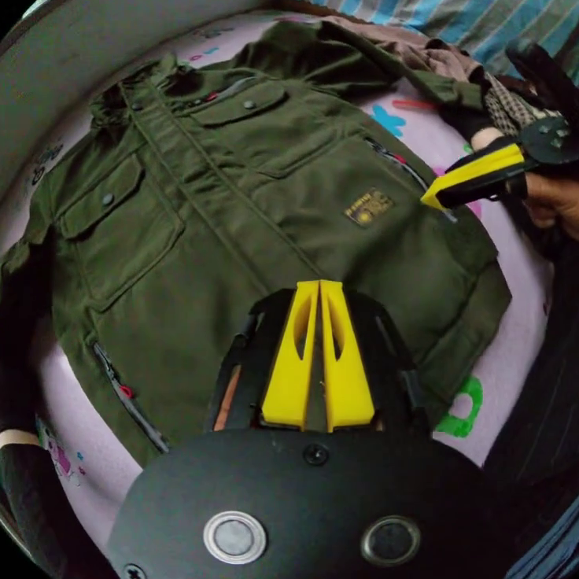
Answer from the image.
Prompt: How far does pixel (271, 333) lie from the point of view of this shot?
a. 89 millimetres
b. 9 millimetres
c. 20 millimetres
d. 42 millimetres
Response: a

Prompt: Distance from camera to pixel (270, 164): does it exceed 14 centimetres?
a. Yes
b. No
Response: a

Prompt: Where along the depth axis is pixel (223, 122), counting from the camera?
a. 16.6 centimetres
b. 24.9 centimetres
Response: b

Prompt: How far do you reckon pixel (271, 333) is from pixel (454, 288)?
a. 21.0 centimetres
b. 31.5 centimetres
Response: a

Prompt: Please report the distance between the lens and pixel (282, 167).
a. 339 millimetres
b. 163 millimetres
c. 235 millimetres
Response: c

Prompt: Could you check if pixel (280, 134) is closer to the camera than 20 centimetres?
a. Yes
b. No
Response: b

